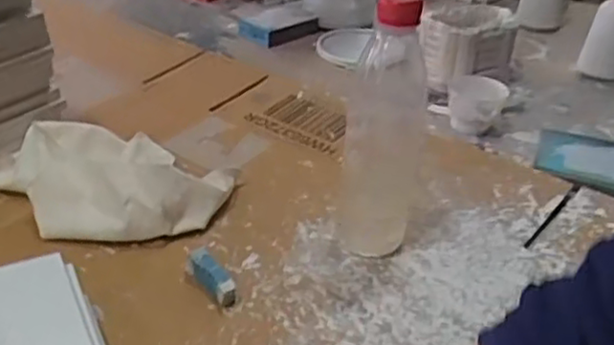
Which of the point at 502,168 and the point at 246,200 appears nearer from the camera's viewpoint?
the point at 246,200

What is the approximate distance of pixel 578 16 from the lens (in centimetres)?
117.1

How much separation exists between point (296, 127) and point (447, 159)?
0.17 metres

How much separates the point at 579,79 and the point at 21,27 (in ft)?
2.29

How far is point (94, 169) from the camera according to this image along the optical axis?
619mm

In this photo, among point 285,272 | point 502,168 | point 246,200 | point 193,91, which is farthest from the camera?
point 193,91

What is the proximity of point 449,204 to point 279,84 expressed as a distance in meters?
0.28

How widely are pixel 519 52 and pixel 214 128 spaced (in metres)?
0.48

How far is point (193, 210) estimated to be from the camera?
61.8 centimetres

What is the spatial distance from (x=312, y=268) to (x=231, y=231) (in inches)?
3.31

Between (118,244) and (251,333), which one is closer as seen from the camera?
(251,333)

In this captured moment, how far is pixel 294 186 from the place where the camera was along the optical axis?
697 millimetres

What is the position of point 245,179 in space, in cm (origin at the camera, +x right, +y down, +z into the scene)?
(-6.2, 0.7, 69.7)

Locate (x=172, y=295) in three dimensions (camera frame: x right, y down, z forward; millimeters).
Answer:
(-110, 101, 559)

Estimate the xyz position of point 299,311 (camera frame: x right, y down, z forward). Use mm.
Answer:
(-6, 110, 552)

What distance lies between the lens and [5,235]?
0.60 metres

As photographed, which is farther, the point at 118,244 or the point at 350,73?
the point at 350,73

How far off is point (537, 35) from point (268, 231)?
636 millimetres

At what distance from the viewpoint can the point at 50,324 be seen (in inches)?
17.12

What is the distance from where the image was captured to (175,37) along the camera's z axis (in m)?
1.01

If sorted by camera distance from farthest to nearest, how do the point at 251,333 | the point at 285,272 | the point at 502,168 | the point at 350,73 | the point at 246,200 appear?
the point at 350,73
the point at 502,168
the point at 246,200
the point at 285,272
the point at 251,333

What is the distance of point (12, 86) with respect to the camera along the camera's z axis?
26.08 inches

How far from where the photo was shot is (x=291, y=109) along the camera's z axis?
2.707 ft
